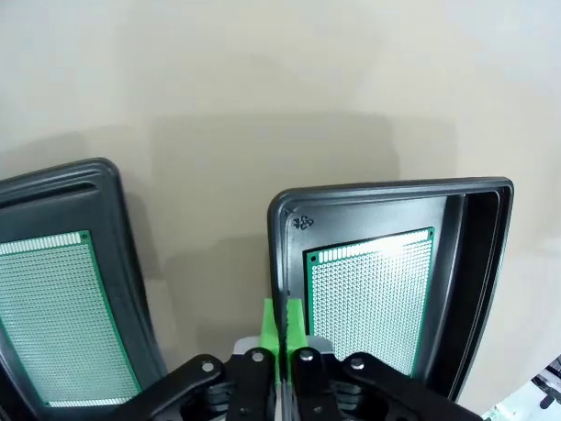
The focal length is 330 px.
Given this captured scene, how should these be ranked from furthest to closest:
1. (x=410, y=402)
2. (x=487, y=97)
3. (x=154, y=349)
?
(x=487, y=97) → (x=154, y=349) → (x=410, y=402)

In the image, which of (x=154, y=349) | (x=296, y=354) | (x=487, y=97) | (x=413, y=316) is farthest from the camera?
(x=487, y=97)

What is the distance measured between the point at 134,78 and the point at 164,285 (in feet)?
0.361

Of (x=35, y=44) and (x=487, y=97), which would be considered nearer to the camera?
(x=35, y=44)

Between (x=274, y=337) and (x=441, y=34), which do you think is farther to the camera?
(x=441, y=34)

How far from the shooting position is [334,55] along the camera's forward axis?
17.0cm

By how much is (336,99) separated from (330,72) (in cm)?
1.6

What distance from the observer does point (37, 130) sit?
0.131 metres

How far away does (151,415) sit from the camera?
0.073m

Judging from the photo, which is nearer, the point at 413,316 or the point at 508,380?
the point at 413,316

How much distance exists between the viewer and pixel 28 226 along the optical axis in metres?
0.137

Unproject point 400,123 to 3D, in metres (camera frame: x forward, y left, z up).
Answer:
(0.192, -0.075, 0.055)

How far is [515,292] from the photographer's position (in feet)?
0.931

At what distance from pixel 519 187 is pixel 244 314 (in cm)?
26.0

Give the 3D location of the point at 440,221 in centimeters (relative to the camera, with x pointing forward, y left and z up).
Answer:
(16.5, -8.7, -0.6)

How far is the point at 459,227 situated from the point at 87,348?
0.227 m

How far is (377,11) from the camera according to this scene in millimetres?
170

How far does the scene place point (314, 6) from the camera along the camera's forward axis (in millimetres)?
159

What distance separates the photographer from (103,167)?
122mm

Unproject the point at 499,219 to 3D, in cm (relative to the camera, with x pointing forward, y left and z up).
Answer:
(14.5, -11.3, -0.4)

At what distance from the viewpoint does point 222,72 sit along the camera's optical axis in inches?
6.09

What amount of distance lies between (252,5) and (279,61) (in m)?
0.035

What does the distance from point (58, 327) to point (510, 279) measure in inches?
15.15
